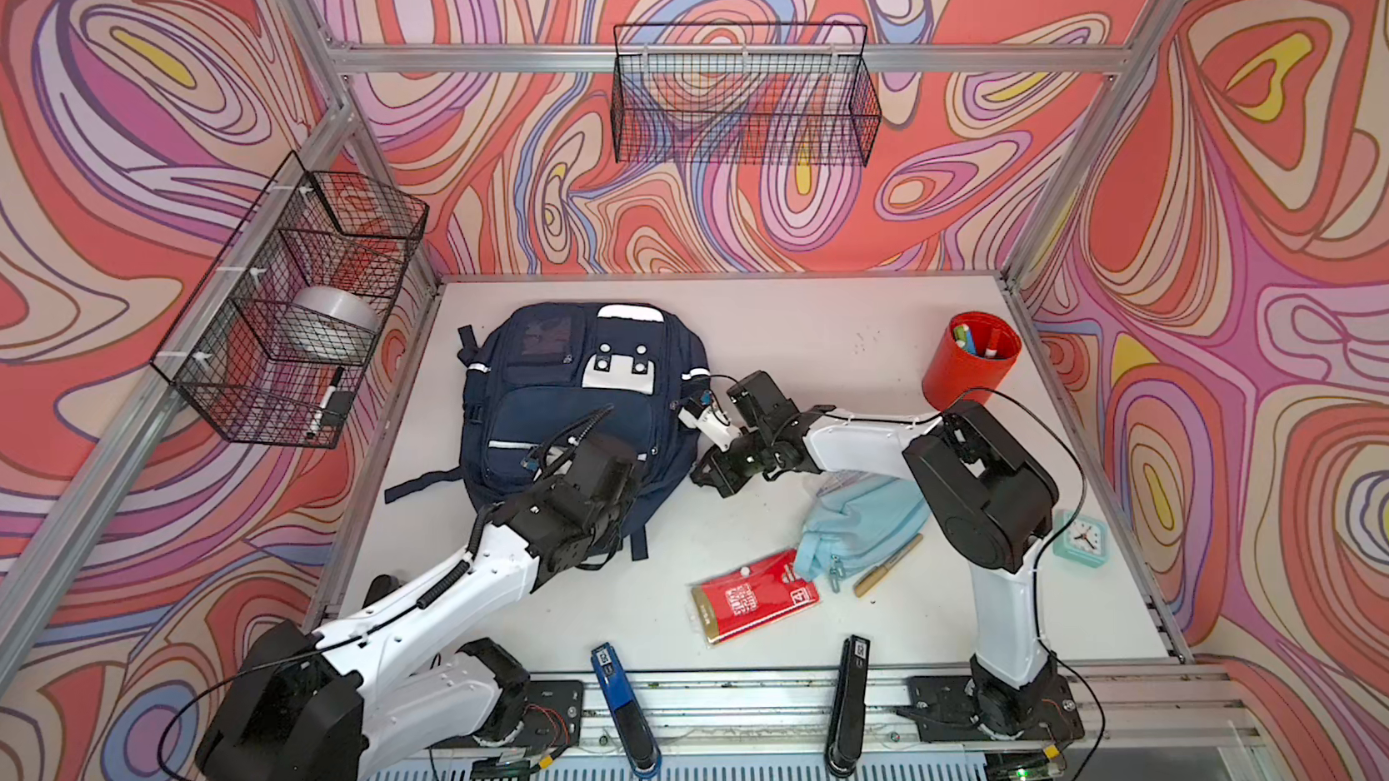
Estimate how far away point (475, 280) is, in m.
1.27
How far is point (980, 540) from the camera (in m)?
0.53
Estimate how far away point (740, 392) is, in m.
0.81
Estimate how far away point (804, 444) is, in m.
0.72
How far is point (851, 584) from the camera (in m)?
0.85
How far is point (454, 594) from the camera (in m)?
0.50
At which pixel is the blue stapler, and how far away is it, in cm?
(607, 660), 75.2 cm
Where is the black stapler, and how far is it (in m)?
(850, 685), 0.744 m
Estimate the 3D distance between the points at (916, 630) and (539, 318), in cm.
75.3
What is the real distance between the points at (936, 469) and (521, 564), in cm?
37.6
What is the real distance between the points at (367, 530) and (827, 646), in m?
0.68
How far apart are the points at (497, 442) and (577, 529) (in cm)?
32.5
